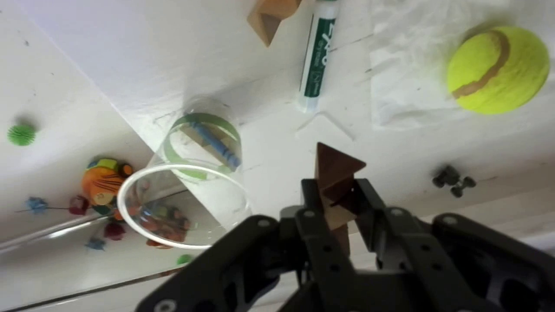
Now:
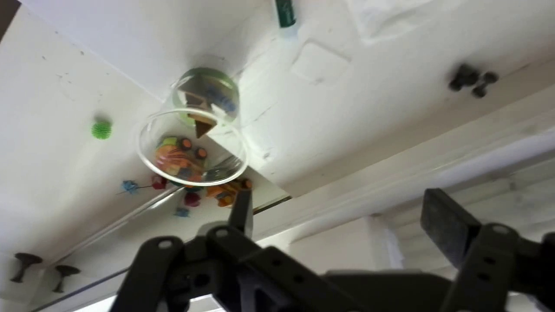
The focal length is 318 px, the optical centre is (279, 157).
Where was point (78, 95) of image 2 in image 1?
[5, 90]
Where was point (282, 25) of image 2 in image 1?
[306, 93]
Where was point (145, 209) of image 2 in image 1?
[47, 235]
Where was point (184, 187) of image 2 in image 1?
[108, 217]
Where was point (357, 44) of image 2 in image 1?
[366, 127]
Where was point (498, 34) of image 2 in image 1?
[483, 147]
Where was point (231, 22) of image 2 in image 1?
[251, 75]
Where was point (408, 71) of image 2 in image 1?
[401, 160]
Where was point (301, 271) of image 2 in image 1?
on the gripper
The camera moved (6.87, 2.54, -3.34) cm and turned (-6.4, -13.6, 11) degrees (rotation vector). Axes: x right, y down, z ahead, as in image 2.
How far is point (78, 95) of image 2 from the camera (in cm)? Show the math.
Same point in image 1: (5, 90)
Lens distortion: small
With the camera's turn undone = (5, 90) rotated by (6.4, 13.6, -11) degrees = (103, 106)
Parallax in x = 103 - 78 = 25 px
Pixels from centre = 103 - 279 = -176 px
Depth = (focal length * move right - pixels from centre * move ahead) / parallax = (318 * 6.87 - (-176) * (-3.34)) / 25 = (2184.66 - 587.84) / 25 = 1596.82 / 25 = 63.9 cm
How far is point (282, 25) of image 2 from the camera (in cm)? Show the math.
Same point in image 1: (306, 93)
Lens distortion: small
With the camera's turn undone = (306, 93) rotated by (6.4, 13.6, -11) degrees = (369, 39)
Parallax in x = 369 - 282 = 87 px
Pixels from centre = 369 - 279 = 90 px
Depth = (focal length * move right - pixels from centre * move ahead) / parallax = (318 * 6.87 - 90 * (-3.34)) / 87 = (2184.66 - (-300.6)) / 87 = 2485.26 / 87 = 28.6 cm
